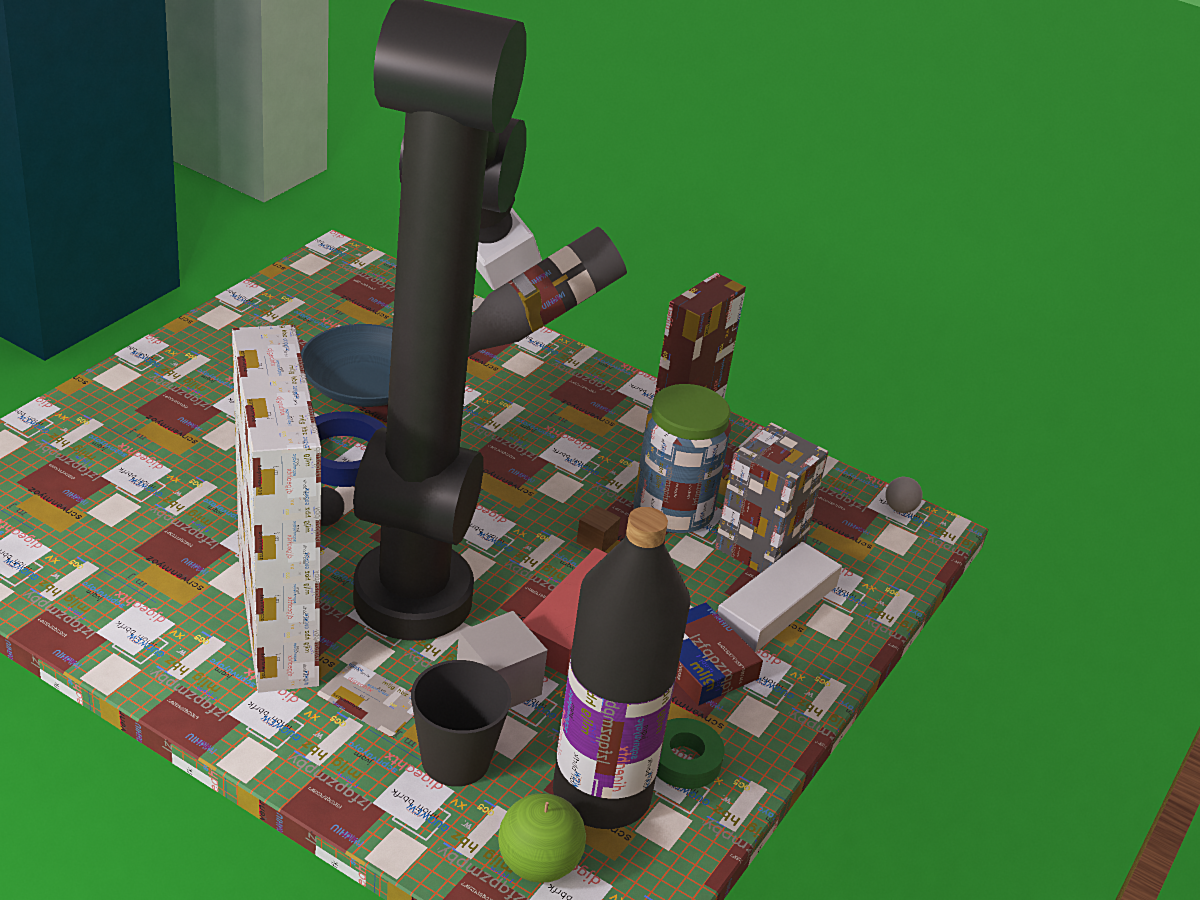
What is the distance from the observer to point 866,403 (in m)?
3.447

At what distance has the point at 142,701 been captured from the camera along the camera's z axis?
145.6 cm

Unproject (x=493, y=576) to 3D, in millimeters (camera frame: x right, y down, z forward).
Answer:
(-107, 127, 1638)

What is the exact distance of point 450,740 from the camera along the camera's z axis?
136.8cm

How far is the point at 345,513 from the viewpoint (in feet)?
5.539

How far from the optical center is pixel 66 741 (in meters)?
2.492

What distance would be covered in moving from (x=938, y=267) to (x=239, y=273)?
164.3 centimetres

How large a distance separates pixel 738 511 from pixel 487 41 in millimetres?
615

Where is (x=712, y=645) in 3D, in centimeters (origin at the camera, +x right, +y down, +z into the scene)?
(10.7, 18.6, 155.6)

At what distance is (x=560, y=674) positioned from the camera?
1.540 m

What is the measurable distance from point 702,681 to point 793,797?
0.134 metres

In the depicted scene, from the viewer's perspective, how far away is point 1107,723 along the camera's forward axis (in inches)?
109.18

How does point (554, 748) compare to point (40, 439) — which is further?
point (40, 439)

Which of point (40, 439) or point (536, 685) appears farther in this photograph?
point (40, 439)

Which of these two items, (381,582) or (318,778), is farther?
(381,582)

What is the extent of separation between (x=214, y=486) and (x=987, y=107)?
351.1 cm

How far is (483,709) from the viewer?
1.441 metres

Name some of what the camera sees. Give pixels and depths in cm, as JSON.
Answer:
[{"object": "box", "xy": [278, 505], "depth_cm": 135.1}, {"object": "block", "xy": [507, 654], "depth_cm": 147.2}]
